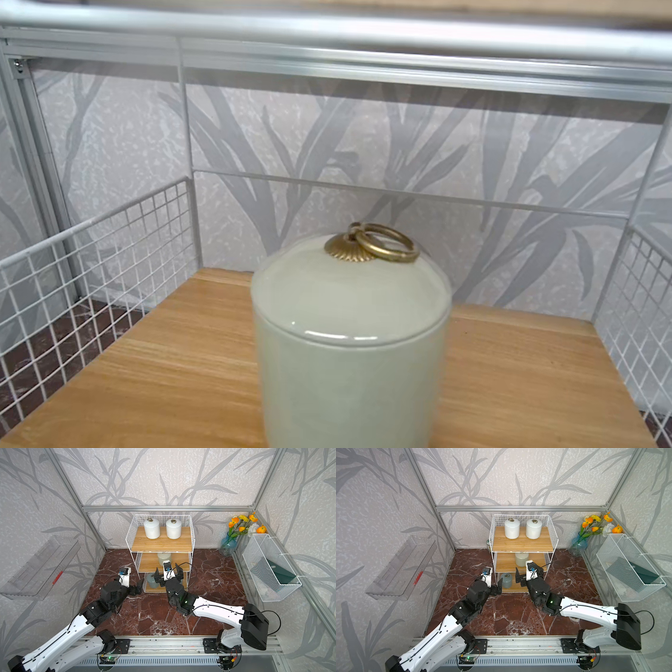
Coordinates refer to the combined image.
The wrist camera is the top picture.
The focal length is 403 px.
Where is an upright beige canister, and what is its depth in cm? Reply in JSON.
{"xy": [352, 374], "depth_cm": 12.9}
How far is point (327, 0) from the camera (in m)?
0.070
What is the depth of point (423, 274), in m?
0.144
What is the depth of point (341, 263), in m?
0.142
